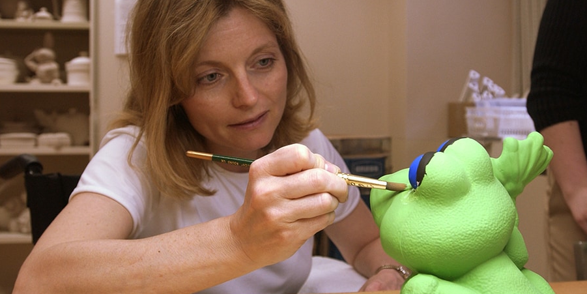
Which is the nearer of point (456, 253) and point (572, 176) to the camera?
point (456, 253)

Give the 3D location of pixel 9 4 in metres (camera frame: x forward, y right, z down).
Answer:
(2.33, -1.36, -0.68)

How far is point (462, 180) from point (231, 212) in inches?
23.8

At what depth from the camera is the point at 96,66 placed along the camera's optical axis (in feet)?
7.19

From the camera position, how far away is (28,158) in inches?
44.7

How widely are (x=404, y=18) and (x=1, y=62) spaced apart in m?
1.81

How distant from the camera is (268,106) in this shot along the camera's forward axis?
94 centimetres

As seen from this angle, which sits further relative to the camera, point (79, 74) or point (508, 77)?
point (79, 74)

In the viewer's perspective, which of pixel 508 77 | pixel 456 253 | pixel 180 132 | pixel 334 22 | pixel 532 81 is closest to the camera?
pixel 456 253

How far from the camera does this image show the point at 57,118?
7.73 ft

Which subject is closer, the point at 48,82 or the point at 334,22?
the point at 334,22

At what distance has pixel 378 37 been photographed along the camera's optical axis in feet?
4.99

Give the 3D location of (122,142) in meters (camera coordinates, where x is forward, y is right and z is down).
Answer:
(0.96, -0.34, -0.01)

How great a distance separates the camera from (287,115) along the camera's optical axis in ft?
3.79

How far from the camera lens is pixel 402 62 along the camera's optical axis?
1573 mm

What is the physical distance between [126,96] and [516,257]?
0.84 meters

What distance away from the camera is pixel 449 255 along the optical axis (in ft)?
1.80

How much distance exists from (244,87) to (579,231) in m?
0.91

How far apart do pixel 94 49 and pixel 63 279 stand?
170 cm

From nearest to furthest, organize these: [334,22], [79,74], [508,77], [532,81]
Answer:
[532,81]
[334,22]
[508,77]
[79,74]

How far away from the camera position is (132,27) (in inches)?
38.1

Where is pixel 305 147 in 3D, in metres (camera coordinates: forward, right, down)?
(0.60, 0.01, 0.00)

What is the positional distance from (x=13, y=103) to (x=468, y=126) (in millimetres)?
2127
